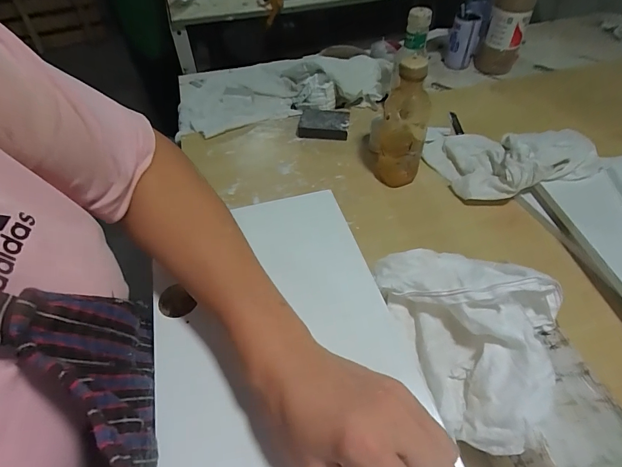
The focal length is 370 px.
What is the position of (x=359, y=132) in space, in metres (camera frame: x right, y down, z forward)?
(0.100, -0.209, 0.766)

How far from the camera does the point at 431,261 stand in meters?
0.378

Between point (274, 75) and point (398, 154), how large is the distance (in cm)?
46.7

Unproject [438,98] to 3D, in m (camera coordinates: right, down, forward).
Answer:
(0.287, -0.302, 0.831)

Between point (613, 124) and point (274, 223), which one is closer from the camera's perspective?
point (274, 223)

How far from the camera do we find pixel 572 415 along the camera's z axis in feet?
1.041

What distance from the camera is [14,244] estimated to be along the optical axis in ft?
0.567

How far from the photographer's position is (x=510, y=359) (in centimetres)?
32.1

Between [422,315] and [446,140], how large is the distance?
0.434m

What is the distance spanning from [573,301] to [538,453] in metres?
0.286

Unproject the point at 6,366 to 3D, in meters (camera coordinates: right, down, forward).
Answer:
(-0.131, 0.057, 0.159)

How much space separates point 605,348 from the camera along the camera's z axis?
0.463 metres

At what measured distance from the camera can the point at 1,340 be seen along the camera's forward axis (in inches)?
5.86

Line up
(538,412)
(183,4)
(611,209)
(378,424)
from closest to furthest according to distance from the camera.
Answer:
(378,424)
(538,412)
(611,209)
(183,4)

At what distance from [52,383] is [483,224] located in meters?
0.598

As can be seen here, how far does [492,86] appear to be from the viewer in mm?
873

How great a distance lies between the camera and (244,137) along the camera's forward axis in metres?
0.754

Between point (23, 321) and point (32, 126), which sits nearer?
point (23, 321)

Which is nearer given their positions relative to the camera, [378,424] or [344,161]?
[378,424]

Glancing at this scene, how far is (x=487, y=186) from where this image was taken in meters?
0.605

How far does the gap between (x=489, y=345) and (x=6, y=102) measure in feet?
1.276

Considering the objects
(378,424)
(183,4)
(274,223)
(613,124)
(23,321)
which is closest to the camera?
(23,321)

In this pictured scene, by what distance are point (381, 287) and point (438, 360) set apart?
0.277 ft
